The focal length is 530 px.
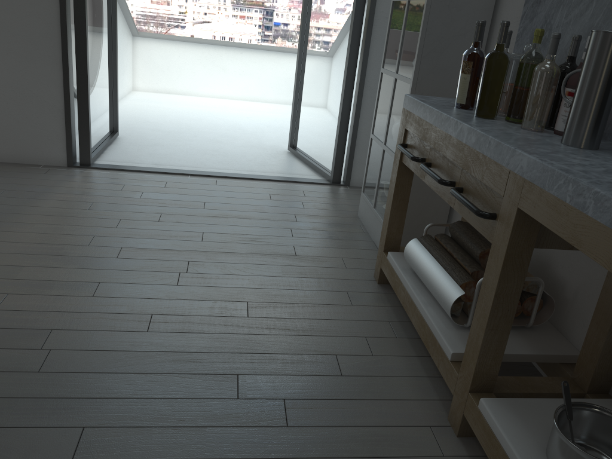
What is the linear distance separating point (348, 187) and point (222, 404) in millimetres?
2719

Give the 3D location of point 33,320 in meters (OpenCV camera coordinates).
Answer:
(-1.09, 0.43, 2.11)

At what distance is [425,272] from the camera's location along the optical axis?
2.17 m

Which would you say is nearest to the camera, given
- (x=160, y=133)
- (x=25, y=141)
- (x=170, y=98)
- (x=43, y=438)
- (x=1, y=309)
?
(x=43, y=438)

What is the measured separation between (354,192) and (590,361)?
258 cm

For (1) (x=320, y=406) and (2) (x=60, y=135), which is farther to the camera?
(2) (x=60, y=135)

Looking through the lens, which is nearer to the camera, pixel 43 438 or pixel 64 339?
pixel 43 438

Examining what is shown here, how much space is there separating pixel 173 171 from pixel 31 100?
1107mm

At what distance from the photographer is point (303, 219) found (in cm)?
351

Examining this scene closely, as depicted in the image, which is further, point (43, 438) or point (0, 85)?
point (0, 85)

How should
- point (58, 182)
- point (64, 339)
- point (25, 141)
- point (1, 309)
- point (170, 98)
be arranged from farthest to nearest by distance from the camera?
point (170, 98) > point (25, 141) > point (58, 182) > point (1, 309) > point (64, 339)

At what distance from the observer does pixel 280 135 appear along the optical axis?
587 centimetres

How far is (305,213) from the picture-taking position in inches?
143

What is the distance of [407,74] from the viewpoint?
18.4 m

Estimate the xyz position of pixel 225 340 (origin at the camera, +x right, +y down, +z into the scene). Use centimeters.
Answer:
(-33, 51, 213)

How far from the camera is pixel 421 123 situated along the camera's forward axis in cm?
225

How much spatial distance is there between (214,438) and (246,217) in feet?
6.27

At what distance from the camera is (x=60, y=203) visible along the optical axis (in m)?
3.30

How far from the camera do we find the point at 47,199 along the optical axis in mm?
3340

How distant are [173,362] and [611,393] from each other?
5.00 feet

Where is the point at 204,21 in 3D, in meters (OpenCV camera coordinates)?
(-3.75, -7.13, 19.63)

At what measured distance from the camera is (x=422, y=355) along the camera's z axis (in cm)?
218

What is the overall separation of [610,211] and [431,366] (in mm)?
1178
